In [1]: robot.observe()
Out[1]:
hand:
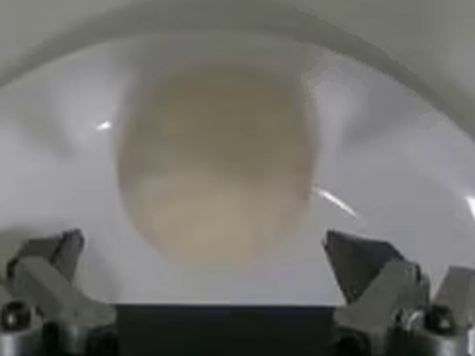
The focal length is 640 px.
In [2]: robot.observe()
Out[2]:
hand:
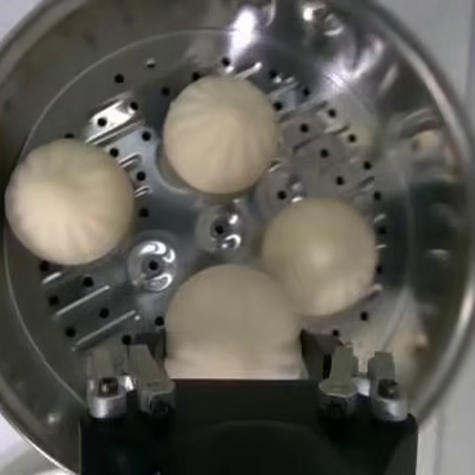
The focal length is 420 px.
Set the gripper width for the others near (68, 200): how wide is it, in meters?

0.071

